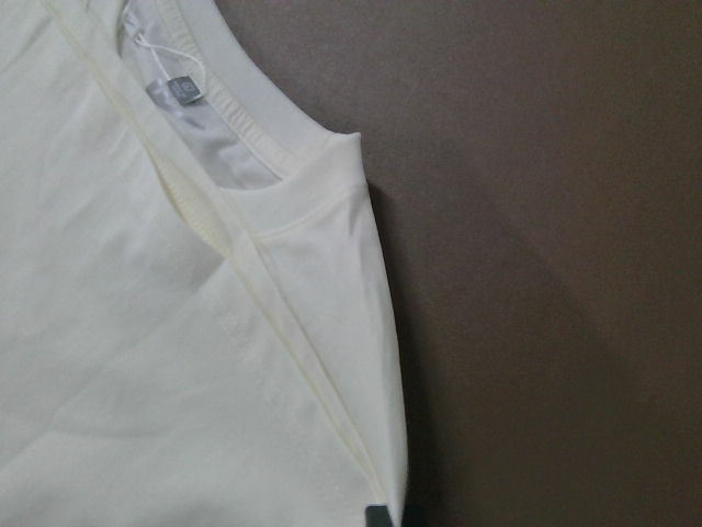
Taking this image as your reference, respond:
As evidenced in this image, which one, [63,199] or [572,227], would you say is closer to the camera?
[572,227]

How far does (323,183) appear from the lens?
0.736ft

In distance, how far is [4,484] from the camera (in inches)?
8.93

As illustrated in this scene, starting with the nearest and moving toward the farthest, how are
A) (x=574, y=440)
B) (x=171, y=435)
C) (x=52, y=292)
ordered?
(x=574, y=440) → (x=171, y=435) → (x=52, y=292)

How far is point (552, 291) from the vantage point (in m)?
0.203

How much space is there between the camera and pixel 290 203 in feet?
0.743

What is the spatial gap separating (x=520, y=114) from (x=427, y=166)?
0.045m

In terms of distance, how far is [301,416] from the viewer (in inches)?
8.02

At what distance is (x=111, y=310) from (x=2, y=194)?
3.36 inches

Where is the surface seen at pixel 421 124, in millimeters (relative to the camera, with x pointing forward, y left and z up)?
(224, -31, 60)

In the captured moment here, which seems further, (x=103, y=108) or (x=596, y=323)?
(x=103, y=108)

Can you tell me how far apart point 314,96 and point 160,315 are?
0.122 metres

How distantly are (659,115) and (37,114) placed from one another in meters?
0.288

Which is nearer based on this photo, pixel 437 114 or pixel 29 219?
pixel 437 114

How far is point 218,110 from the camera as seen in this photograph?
23.9cm

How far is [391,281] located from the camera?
216 millimetres

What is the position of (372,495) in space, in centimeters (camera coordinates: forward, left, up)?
(18.1, -0.7, -8.3)

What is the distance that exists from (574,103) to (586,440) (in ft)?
0.447

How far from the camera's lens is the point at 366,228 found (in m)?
0.209

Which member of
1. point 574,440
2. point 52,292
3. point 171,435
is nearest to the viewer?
point 574,440

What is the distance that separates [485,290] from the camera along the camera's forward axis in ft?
0.683

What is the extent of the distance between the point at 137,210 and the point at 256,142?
0.064m

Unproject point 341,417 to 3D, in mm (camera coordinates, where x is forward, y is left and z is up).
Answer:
(191, 4, -59)
